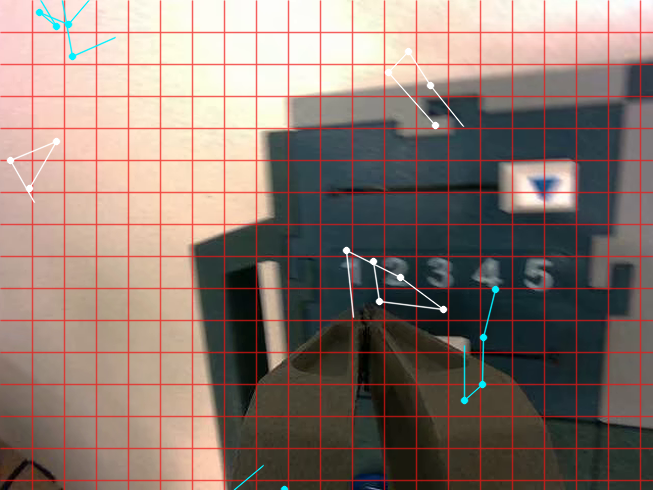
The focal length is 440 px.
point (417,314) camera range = 14.8 cm.
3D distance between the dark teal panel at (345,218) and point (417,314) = 4.1 cm.
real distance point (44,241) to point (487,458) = 33.9 cm.
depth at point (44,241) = 31.6 cm.
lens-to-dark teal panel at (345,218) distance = 14.8 cm.
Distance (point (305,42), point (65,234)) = 21.5 cm.
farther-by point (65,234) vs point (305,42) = 8.5 cm.
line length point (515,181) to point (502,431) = 7.0 cm.
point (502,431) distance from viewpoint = 7.0 cm.
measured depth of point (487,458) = 6.9 cm.
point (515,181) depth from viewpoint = 11.6 cm.
